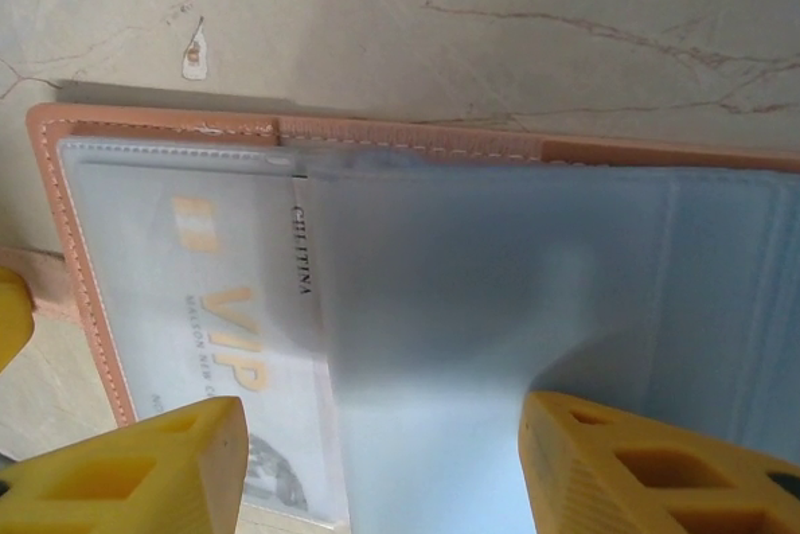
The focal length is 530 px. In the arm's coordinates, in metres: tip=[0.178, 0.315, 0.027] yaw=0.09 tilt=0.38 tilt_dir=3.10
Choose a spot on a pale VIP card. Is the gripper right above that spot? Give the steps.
Pale VIP card: pixel (218, 331)
Spot straight below the gripper: (393, 401)
Offset right in the picture ≈ -0.040 m
Offset up in the picture ≈ 0.005 m
Picture right, in the arm's axes = (cos(yaw), sin(yaw)) = (cos(0.09), sin(0.09)) = (0.996, 0.090)
Picture up, in the arm's axes = (-sin(yaw), cos(yaw)) = (-0.090, 0.996)
Move = offset right × picture right + offset up × picture up = -0.040 × (0.996, 0.090) + 0.005 × (-0.090, 0.996) = (-0.040, 0.001) m
Goal = tip + move = (0.178, 0.315) + (-0.040, 0.001) = (0.138, 0.316) m
Distance to move = √((-0.040)² + 0.001²) = 0.040 m
Lined up (within 0.02 m)? 0.040 ≥ 0.02, so no
